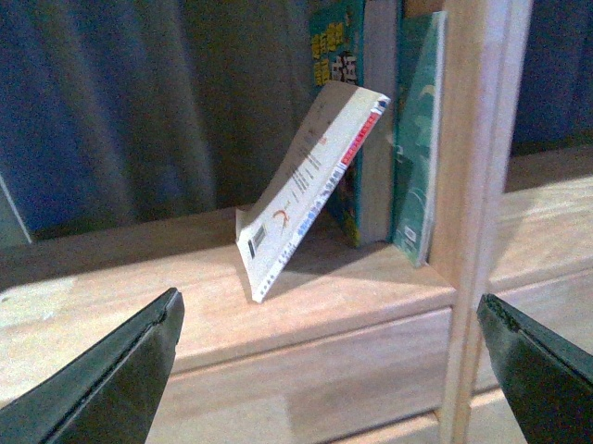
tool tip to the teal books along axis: 24.1 cm
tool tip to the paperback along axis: 22.3 cm
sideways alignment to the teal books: right by 10.1 cm
